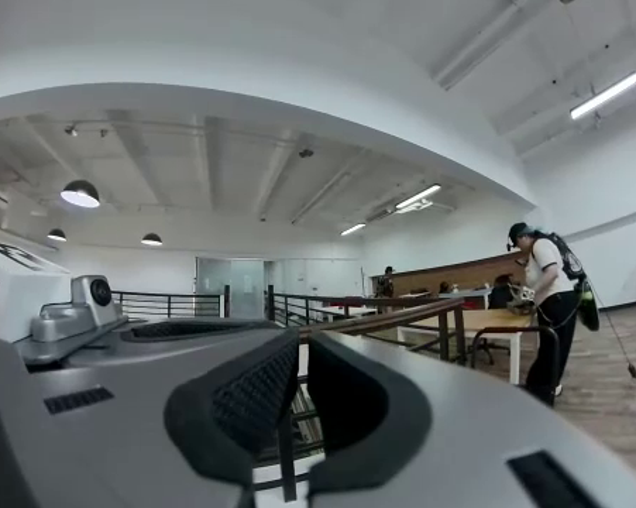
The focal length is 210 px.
[INFO] measured depth of the point at (x=339, y=242): 7.32 meters
[INFO] the point at (x=405, y=277)/the point at (x=381, y=165) closer to camera: The point at (x=381, y=165)
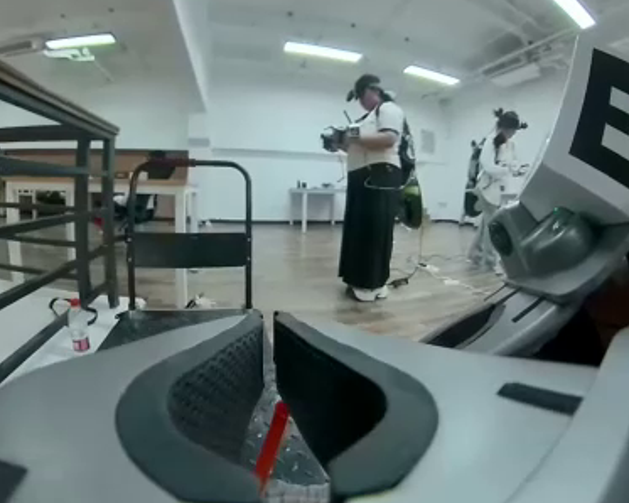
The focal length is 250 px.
[INFO] measured depth of the point at (x=333, y=292): 1.86 meters
[INFO] the point at (x=274, y=21)/the point at (x=149, y=198) closer to camera: The point at (x=149, y=198)
